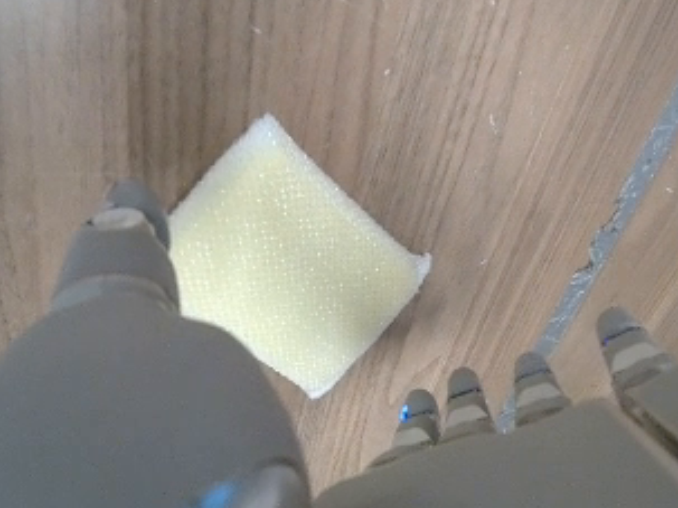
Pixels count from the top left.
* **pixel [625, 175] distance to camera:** 259 millimetres
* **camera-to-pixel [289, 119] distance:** 186 millimetres
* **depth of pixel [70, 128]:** 165 millimetres
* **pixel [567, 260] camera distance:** 276 millimetres
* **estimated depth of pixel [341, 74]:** 186 millimetres
